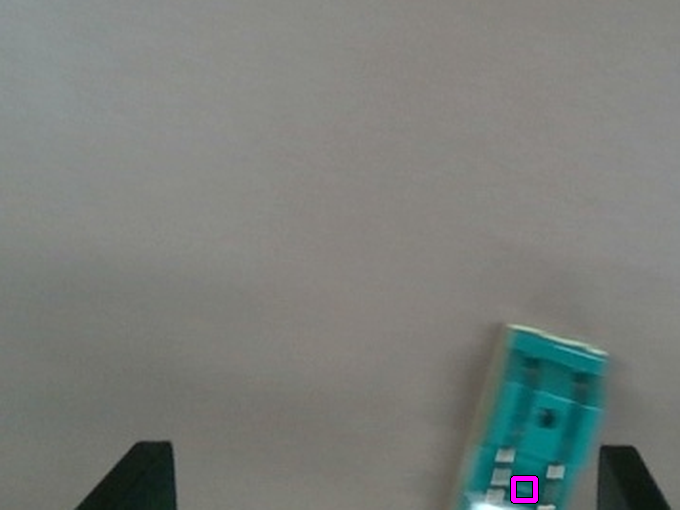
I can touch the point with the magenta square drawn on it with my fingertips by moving 4.9 centimeters right, 6.9 centimeters down and 14.1 centimeters forward.
